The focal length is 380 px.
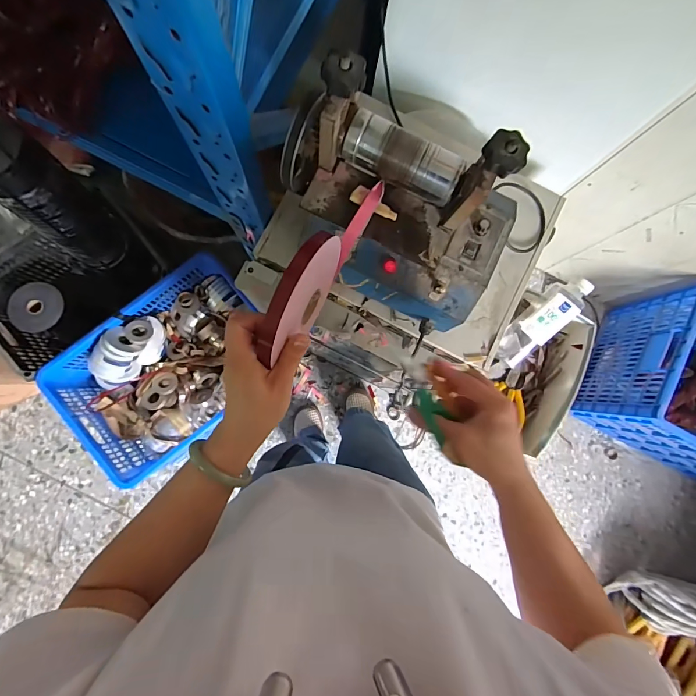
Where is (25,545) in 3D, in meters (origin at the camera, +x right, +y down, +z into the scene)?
(-1.102, 0.674, 1.279)

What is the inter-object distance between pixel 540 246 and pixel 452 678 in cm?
61.7

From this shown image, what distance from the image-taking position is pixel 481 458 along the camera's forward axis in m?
0.357

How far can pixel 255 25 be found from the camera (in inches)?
16.48

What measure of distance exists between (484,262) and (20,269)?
4.424ft

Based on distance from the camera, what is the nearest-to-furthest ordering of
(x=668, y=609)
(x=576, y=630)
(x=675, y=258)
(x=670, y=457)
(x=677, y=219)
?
(x=576, y=630) → (x=677, y=219) → (x=675, y=258) → (x=668, y=609) → (x=670, y=457)

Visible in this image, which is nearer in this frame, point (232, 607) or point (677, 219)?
point (232, 607)

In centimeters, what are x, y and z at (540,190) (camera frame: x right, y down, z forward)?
(32.5, -26.7, 64.9)

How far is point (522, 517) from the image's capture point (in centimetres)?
36.0

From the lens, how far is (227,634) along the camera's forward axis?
0.209m

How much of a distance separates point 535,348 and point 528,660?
637mm

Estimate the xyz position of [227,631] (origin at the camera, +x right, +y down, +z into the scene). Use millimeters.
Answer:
(-68, 159, 211)

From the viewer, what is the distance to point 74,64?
556mm

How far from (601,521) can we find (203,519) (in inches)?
66.48

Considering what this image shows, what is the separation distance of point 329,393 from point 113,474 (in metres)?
0.705

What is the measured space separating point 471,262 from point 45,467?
154.3 cm

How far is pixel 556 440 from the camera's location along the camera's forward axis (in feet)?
4.815

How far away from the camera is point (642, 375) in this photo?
47.42 inches

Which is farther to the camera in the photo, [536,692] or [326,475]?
[326,475]

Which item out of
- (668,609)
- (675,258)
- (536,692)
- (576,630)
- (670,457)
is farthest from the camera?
(670,457)

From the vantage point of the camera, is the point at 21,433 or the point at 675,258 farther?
the point at 21,433

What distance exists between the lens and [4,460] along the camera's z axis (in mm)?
1295

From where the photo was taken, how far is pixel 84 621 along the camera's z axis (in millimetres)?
258
